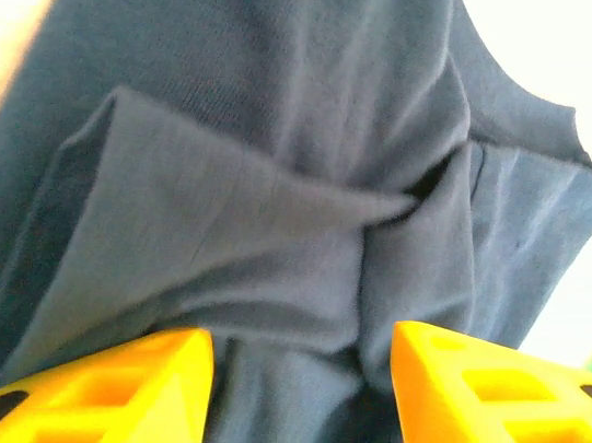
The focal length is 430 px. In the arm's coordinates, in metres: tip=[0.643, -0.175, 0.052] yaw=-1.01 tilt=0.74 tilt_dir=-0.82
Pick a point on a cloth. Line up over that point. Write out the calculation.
Cloth: pixel (282, 191)
Going straight down, the gripper lands at: (287, 334)
Gap right in the image ~ 0.000 m
Gap up in the image ~ 0.034 m
Image right, in the arm's axes = (cos(yaw), sin(yaw)) = (cos(-1.01), sin(-1.01)) = (0.532, -0.847)
Image up, in the arm's axes = (-sin(yaw), cos(yaw)) = (0.847, 0.532)
Move = gap right * image right + gap up * image up = 0.000 * (0.532, -0.847) + 0.034 * (0.847, 0.532) = (0.029, 0.018) m
Target = tip + move = (0.643, -0.175) + (0.029, 0.018) = (0.672, -0.157) m
Distance to move = sqrt(0.029**2 + 0.018**2) = 0.034 m
Lined up before the move (within 0.02 m)? 0.034 >= 0.02, so no
